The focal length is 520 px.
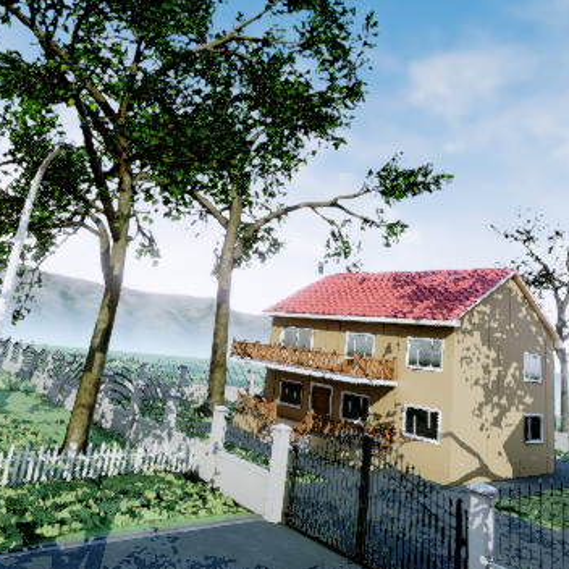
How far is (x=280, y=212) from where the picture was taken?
120ft

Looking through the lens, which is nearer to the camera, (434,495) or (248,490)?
(248,490)

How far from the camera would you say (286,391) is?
31597 mm

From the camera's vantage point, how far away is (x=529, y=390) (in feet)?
91.7

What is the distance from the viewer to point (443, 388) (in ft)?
77.9

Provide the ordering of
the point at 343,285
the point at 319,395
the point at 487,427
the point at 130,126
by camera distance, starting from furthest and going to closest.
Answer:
the point at 343,285, the point at 319,395, the point at 487,427, the point at 130,126

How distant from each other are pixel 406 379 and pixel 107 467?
540 inches

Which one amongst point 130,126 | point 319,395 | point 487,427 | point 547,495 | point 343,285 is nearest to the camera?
point 130,126

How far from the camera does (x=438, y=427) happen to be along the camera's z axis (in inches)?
934

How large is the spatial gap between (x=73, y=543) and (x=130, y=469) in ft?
16.6

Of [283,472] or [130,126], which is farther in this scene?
[283,472]

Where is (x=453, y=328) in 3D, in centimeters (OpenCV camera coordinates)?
(760, 180, 2372)

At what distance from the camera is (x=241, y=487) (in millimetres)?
17223

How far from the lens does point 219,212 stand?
118ft

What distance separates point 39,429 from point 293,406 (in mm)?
13355

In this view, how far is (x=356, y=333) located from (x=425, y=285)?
184 inches

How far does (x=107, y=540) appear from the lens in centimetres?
1317

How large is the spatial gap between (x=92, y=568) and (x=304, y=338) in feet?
79.8

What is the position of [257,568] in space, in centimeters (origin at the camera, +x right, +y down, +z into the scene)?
(-58, 613, 1261)

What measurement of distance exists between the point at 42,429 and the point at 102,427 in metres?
2.89

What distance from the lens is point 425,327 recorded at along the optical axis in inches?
978

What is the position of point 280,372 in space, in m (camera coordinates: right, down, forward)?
(-0.21, 5.00, 32.28)

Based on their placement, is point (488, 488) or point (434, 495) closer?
point (488, 488)
